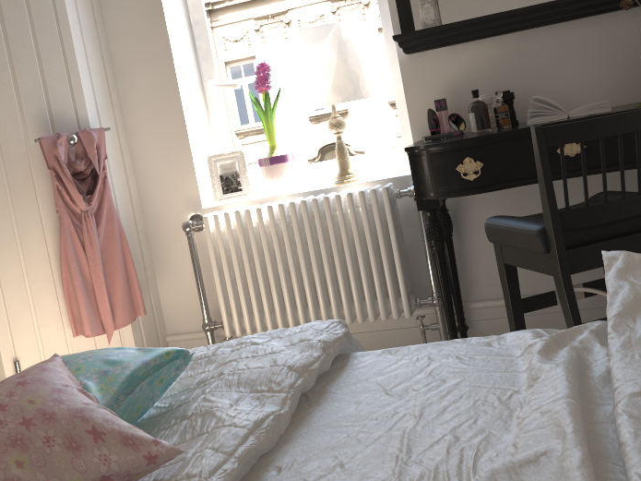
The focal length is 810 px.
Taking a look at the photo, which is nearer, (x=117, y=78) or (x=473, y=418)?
(x=473, y=418)

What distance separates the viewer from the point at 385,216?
3.26 meters

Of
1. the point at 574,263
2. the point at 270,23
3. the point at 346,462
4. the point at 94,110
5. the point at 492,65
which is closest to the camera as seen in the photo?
the point at 346,462

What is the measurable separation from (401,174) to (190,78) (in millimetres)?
1034

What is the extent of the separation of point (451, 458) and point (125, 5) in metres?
2.81

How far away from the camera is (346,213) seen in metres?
3.22

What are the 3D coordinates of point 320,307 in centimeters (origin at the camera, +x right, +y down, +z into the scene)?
(0, 27, 328)

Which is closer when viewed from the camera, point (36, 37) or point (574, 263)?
point (574, 263)

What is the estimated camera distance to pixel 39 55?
3154mm

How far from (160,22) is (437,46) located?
119 cm

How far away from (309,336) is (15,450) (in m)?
0.70

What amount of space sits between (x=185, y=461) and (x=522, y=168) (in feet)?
6.18

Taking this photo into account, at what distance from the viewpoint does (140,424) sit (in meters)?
1.49

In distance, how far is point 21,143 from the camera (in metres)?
3.13

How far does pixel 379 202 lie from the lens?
3.16 metres

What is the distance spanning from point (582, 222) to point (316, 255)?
1.30 meters

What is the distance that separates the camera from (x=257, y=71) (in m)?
3.41

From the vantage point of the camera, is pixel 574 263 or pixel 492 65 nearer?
pixel 574 263

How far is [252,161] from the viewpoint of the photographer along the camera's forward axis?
368 centimetres

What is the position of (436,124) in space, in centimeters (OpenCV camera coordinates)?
(44, -44, 307)

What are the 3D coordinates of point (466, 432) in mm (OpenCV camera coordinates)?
(215, 282, 1238)

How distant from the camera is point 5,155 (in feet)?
10.2

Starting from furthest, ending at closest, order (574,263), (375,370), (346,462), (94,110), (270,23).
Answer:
(270,23)
(94,110)
(574,263)
(375,370)
(346,462)
